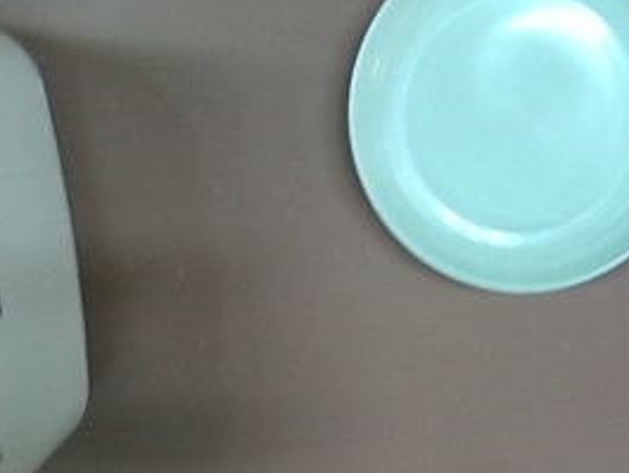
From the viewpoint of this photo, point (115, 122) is 55.4cm away.
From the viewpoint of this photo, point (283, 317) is 56.4cm away.
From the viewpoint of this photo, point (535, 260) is 53.1cm away.
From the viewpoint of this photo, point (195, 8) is 54.0cm away.
